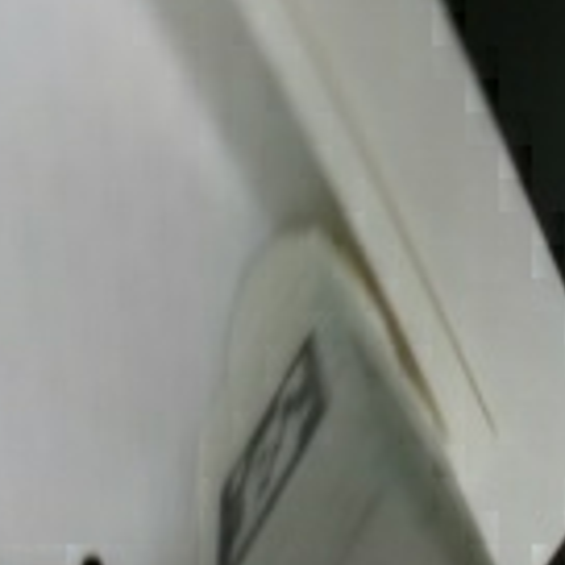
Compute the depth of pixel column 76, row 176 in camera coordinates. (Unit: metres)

About 0.142m

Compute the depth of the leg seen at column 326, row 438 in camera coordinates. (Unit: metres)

About 0.080m

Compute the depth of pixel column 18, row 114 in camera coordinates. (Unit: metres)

About 0.140m

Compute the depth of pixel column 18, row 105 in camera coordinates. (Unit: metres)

About 0.139m

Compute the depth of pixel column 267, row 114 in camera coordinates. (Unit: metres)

About 0.142m

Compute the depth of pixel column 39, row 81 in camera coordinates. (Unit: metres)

About 0.139m

